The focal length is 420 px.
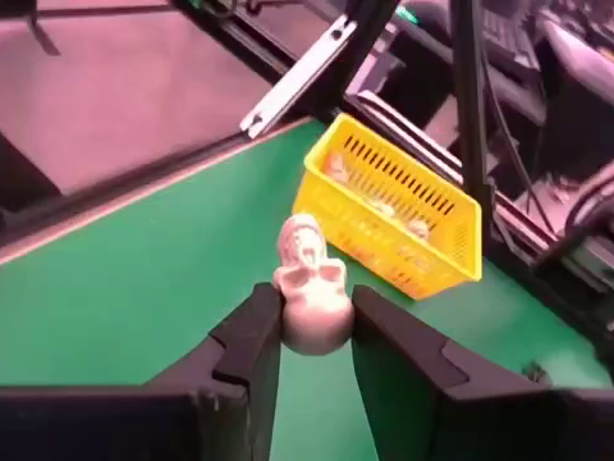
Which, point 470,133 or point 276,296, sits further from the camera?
point 470,133

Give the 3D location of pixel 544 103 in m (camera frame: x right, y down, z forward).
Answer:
(0.425, -0.229, 0.772)

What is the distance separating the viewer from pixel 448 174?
1.669 feet

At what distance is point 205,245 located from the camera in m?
0.285

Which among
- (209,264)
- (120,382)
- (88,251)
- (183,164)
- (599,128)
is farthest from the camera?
(599,128)

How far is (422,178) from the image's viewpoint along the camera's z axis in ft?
1.232

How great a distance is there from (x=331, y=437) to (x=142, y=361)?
0.377ft

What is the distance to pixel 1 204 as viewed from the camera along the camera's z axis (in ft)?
0.745

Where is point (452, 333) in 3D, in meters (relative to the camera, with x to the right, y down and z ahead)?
(0.119, 0.085, 0.349)

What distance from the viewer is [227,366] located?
0.062 m

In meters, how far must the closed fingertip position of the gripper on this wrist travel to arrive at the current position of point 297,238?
0.018

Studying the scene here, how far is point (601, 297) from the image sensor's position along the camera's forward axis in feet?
0.660

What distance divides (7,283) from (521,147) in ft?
2.617

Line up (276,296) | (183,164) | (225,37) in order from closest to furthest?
(276,296)
(183,164)
(225,37)

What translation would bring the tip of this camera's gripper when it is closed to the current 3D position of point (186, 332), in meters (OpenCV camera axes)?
(-0.073, 0.040, 0.126)

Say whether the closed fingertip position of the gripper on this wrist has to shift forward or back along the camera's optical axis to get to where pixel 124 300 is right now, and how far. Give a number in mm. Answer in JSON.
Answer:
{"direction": "forward", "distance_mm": 119}

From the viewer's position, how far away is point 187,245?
10.91 inches

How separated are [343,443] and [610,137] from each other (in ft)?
2.365

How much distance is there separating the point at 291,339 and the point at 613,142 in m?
0.810

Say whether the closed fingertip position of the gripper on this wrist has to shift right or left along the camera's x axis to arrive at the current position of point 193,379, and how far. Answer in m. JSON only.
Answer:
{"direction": "left", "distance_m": 0.019}

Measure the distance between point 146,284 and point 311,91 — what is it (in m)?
0.299

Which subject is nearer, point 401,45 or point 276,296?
point 276,296

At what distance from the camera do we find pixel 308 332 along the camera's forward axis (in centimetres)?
9.3

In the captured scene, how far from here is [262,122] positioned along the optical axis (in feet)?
1.308

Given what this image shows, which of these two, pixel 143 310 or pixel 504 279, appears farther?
pixel 504 279

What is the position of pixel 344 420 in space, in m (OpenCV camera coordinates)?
(0.022, 0.113, 0.248)

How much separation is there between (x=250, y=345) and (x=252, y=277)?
0.716 ft
